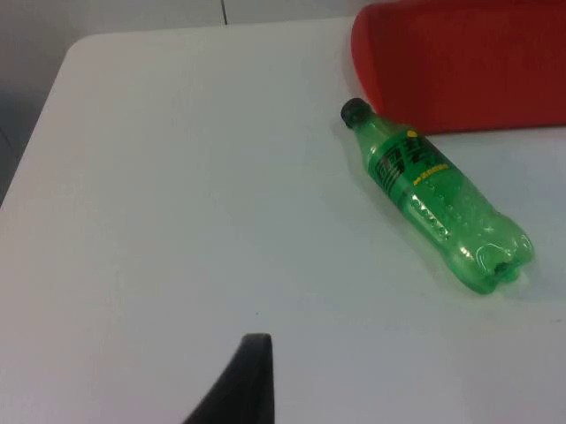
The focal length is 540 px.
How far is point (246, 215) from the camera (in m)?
0.520
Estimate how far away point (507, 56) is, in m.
0.645
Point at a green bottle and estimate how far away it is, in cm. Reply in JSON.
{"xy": [484, 247], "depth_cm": 43.0}
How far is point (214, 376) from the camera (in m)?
0.420
